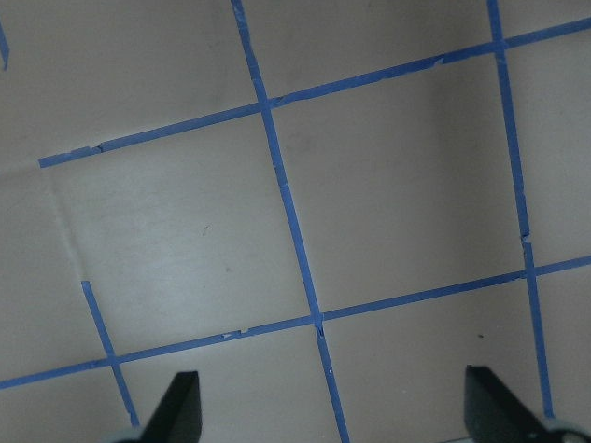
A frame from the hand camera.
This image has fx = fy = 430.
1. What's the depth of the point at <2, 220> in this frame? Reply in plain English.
That's 48.3 centimeters.
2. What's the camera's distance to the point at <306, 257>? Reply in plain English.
Close to 48.1 centimeters.
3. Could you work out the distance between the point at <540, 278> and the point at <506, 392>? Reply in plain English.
I get 40.9 centimeters.
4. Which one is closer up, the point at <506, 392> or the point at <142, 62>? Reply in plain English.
The point at <506, 392> is nearer the lens.
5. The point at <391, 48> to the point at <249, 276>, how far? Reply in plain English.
28.1 centimeters or so.
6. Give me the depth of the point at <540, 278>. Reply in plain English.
It's about 47.6 centimeters away.
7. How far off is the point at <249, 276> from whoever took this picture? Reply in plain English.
About 48.8 centimeters.
